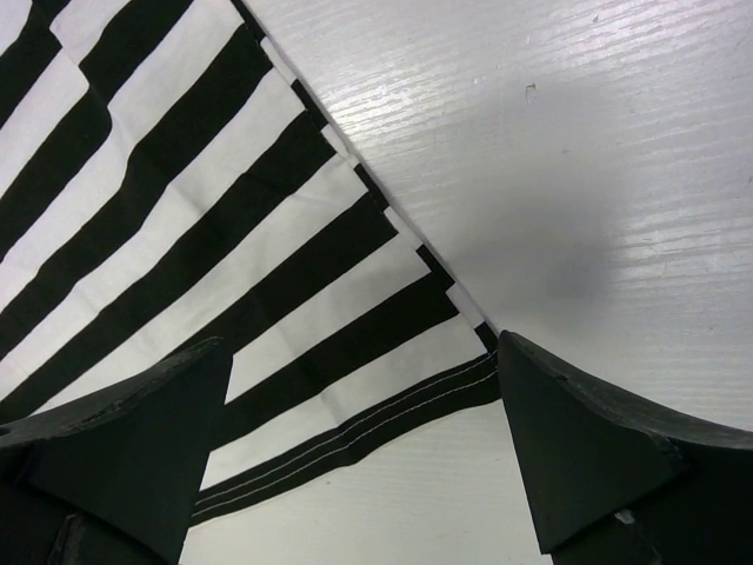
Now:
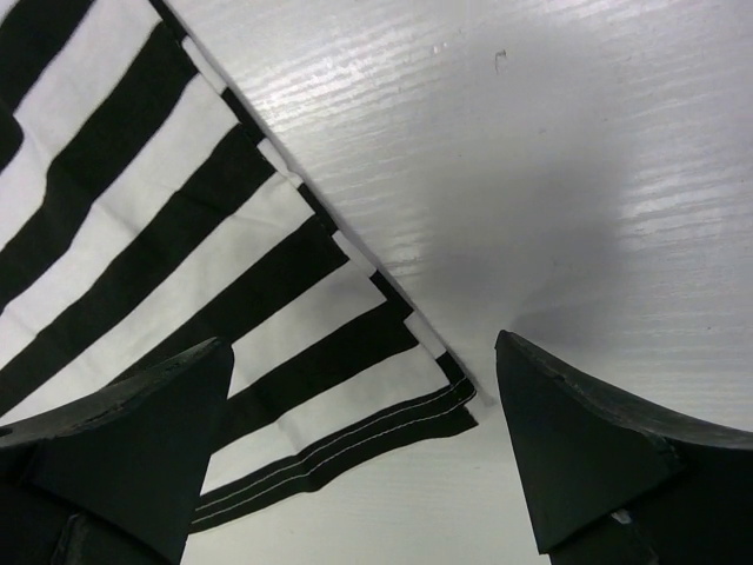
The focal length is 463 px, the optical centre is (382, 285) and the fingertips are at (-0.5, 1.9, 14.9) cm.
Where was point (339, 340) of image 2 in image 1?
[384, 312]
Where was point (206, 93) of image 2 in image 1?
[278, 84]
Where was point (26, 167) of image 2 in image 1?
[111, 154]
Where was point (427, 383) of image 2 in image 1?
[465, 352]
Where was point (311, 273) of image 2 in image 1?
[361, 247]
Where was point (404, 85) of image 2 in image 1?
[447, 110]
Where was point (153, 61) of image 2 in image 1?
[233, 58]
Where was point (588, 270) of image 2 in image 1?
[603, 271]
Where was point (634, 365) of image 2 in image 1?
[643, 355]
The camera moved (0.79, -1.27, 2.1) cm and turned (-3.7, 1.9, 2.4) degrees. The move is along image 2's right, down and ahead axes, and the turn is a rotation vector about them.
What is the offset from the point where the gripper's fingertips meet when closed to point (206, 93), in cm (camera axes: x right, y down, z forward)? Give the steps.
Same point in image 1: (278, 84)
Lens distortion: small
With the camera's turn undone = (278, 84) rotated by (3.7, -1.9, -2.4) degrees = (249, 51)
Shift in x = 249 − 206 = 43 px
Pixels from centre = 249 − 382 = -133 px
Depth = (focal length × move right − pixels from centre × move ahead) ÷ shift = (463 × 0.79 − (-133) × 2.1) ÷ 43 = (365.77 − (-279.3)) ÷ 43 = 645.07 ÷ 43 = 15.0 cm
Right of the camera = (x − centre x) × depth ÷ focal length = (206 − 382) × 15.0 ÷ 463 = -5.7 cm
Down from the camera = (y − centre y) × depth ÷ focal length = (93 − 285) × 15.0 ÷ 463 = -6.2 cm
Offset = (right, down, depth) − fingertips = (-5.7, -6.2, 15.0) − (-0.5, 1.9, 14.9) = (-5.2, -8.1, 0.1) cm
Between the fingers? no
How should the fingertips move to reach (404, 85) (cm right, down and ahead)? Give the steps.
Same point in image 1: (447, 110)
Lens distortion: small
With the camera's turn undone = (447, 110) rotated by (3.7, -1.9, -2.4) degrees = (425, 73)
Shift in x = 425 − 404 = 21 px
Pixels from centre = 425 − 382 = 43 px
Depth = (focal length × move right − pixels from centre × move ahead) ÷ shift = (463 × 0.79 − 43 × 2.1) ÷ 21 = (365.77 − 90.3) ÷ 21 = 275.47 ÷ 21 = 13.1 cm
Right of the camera = (x − centre x) × depth ÷ focal length = (404 − 382) × 13.1 ÷ 463 = 0.6 cm
Down from the camera = (y − centre y) × depth ÷ focal length = (85 − 285) × 13.1 ÷ 463 = -5.7 cm
Offset = (right, down, depth) − fingertips = (0.6, -5.7, 13.1) − (-0.5, 1.9, 14.9) = (1.1, -7.6, -1.8) cm
Between the fingers? no
